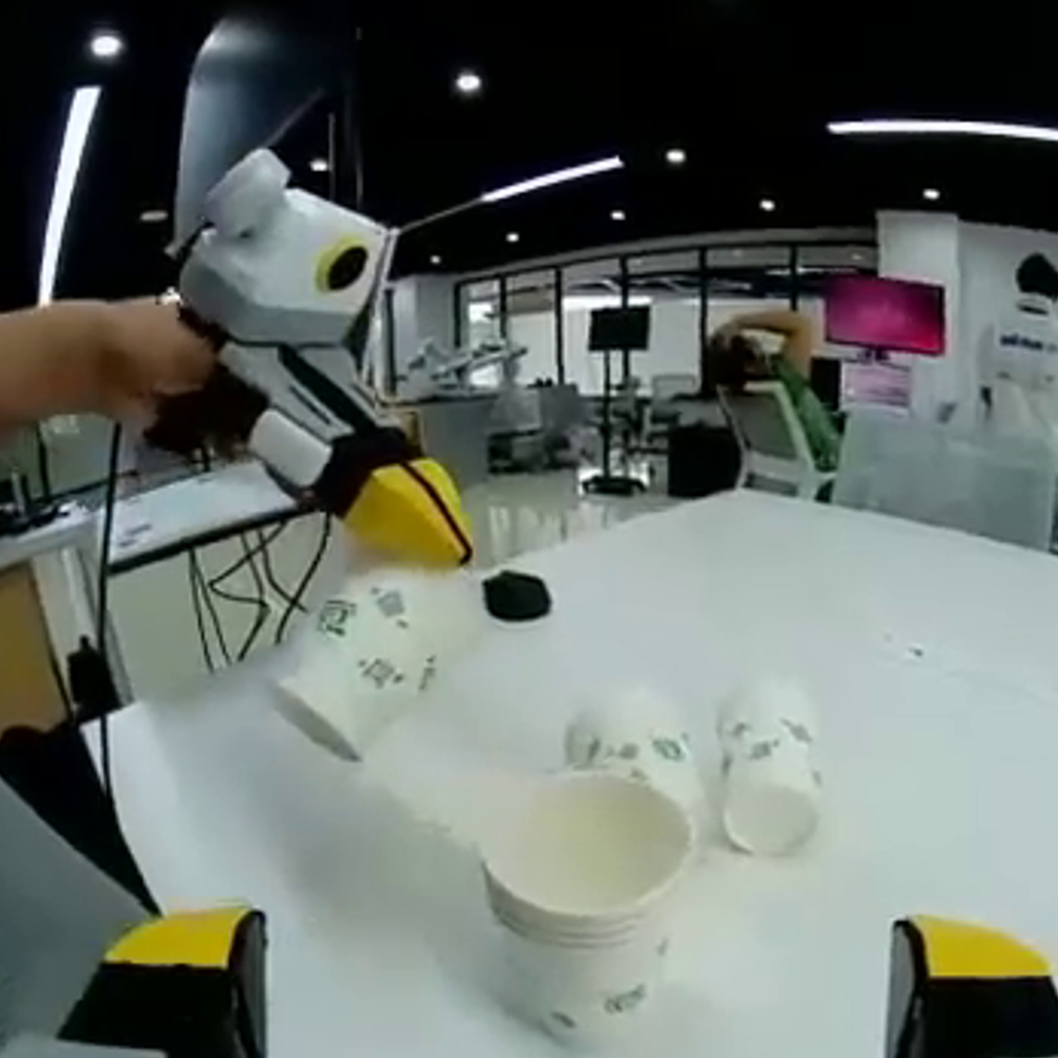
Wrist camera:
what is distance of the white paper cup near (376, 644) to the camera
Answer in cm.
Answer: 23.7
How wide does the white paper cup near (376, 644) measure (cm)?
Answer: 5.0
